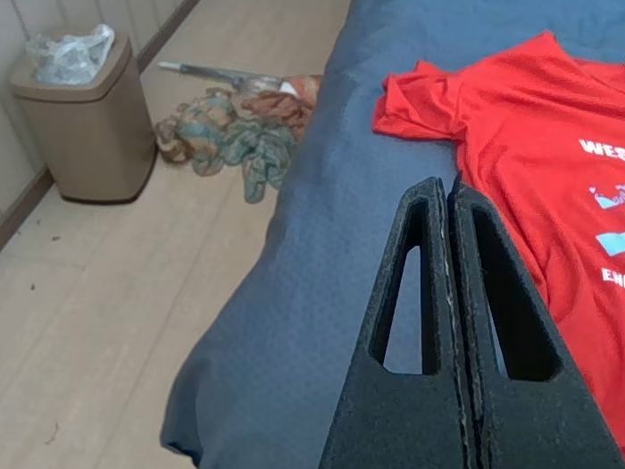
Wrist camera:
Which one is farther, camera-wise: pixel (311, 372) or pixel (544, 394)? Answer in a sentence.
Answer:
Comparing how far pixel (311, 372) and pixel (544, 394) are from the camera, the farther is pixel (311, 372).
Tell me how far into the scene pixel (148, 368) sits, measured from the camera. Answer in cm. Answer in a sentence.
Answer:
The z-distance from the camera to pixel (148, 368) is 97.8 cm.
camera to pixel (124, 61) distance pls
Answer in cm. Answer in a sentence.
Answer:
Pixel (124, 61) is at a depth of 110.6 cm.
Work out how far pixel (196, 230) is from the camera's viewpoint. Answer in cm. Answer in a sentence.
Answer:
The distance from the camera to pixel (196, 230) is 117.5 cm.
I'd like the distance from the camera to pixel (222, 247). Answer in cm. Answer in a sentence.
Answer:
From where the picture was taken, pixel (222, 247) is about 114.7 cm away.
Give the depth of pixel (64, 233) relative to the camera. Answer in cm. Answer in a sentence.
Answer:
The camera is separated from pixel (64, 233) by 116.4 cm.
